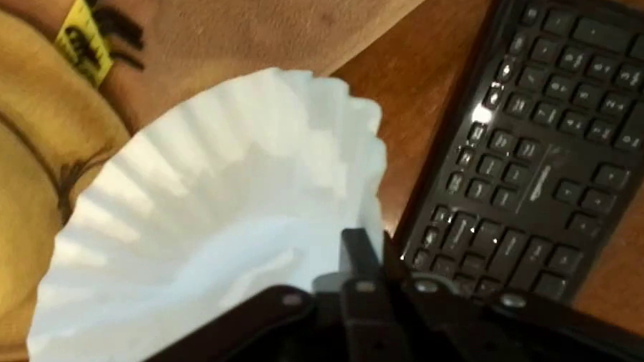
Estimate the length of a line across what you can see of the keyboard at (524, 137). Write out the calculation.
Real span ≈ 14.1 cm
Edges: (449, 104), (637, 188)
Apparent span = sqrt((637 - 449)^2 + (188 - 104)^2) = 206 px
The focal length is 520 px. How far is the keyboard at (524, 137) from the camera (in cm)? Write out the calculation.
Distance from the camera = focal length * real span / apparent span = 520 * 14.1 / 206 = 35.6 cm
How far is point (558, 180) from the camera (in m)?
0.369
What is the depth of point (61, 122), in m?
0.418
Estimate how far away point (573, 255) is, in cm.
38.3
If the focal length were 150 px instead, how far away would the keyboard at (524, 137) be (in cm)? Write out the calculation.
Distance from the camera = focal length * real span / apparent span = 150 * 14.1 / 206 = 10.3 cm
